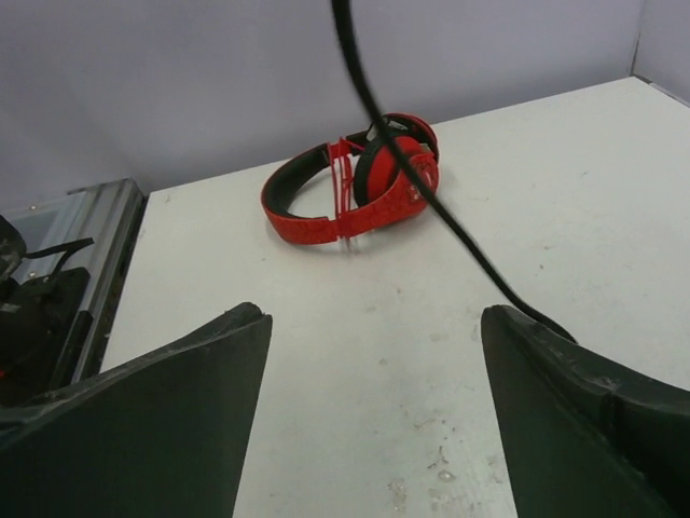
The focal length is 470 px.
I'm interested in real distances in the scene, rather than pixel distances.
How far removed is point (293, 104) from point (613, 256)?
44.1 cm

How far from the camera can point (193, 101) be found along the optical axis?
0.619 meters

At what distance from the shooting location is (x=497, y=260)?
425 millimetres

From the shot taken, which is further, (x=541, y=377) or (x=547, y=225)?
(x=547, y=225)

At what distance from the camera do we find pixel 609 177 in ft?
1.583

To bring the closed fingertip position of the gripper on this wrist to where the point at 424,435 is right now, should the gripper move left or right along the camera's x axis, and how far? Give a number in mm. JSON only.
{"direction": "right", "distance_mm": 45}

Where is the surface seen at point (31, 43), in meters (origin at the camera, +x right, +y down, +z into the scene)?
(-0.353, -0.244, 0.554)

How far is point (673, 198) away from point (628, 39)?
333 millimetres

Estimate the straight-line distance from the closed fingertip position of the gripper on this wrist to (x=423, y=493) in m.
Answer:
0.193

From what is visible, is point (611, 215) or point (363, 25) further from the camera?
point (363, 25)

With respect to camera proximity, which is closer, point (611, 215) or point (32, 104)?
point (611, 215)

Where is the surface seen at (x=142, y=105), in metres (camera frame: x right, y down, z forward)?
(-0.255, -0.196, 0.614)

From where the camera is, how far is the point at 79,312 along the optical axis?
0.486 meters

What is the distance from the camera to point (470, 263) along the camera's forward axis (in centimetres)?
42.8

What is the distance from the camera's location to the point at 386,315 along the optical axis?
1.322 feet

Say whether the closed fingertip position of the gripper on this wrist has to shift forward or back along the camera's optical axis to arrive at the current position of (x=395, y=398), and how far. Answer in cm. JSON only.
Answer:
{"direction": "forward", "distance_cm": 19.3}

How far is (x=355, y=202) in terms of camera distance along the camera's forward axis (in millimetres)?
478

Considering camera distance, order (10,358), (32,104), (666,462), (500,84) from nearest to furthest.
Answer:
(666,462)
(10,358)
(32,104)
(500,84)

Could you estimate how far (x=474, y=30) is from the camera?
604mm

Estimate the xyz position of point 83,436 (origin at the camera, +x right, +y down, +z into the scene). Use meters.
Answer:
(-0.036, 0.024, 0.067)

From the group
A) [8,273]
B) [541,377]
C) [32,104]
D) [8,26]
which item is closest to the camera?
[541,377]

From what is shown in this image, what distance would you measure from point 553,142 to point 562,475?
54.4 cm

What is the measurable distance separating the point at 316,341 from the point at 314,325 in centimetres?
1.9

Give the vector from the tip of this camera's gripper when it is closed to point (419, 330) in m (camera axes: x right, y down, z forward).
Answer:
(0.053, 0.041, 0.234)

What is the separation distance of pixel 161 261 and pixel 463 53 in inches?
18.36

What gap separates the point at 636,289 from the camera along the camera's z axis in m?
0.367

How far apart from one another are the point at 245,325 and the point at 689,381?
0.321 m
